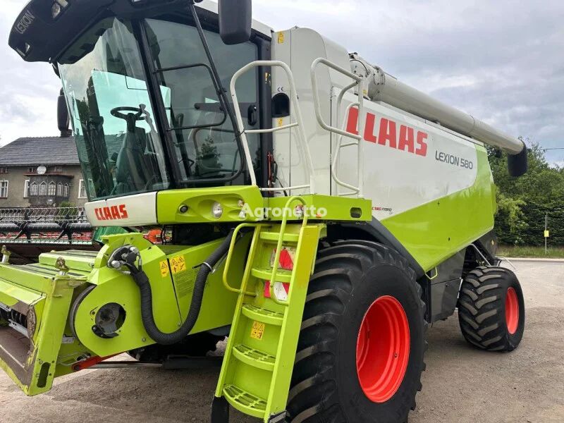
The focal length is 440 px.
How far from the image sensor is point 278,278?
2.43m

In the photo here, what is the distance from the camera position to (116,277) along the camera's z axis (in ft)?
7.81

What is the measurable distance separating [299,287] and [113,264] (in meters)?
0.99

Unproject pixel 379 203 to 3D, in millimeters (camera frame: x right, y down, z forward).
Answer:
(814, -68, 3707)

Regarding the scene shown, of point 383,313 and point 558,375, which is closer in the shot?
point 383,313

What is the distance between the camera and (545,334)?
18.8 feet

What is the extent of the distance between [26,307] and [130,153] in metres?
1.22

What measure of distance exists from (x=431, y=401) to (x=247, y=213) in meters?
2.23

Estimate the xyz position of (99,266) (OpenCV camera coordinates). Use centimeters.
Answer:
(-98, 29, 239)

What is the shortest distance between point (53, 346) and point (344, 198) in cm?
182

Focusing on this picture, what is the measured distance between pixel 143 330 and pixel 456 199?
3643 millimetres

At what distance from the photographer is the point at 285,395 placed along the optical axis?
222cm

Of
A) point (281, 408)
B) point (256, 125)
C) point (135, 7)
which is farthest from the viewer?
point (256, 125)

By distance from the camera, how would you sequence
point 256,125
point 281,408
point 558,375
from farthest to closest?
point 558,375 > point 256,125 > point 281,408

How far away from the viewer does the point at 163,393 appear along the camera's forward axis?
3766 mm

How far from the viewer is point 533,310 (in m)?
7.29

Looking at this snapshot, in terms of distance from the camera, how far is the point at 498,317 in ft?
15.4

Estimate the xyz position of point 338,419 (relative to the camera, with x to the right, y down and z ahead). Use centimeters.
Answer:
(30, 110, 234)

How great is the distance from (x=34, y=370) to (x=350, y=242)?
187cm

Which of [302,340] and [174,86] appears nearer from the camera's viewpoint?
[302,340]

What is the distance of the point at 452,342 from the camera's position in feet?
17.5

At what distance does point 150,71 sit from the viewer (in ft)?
9.38

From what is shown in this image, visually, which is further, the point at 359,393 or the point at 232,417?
the point at 232,417
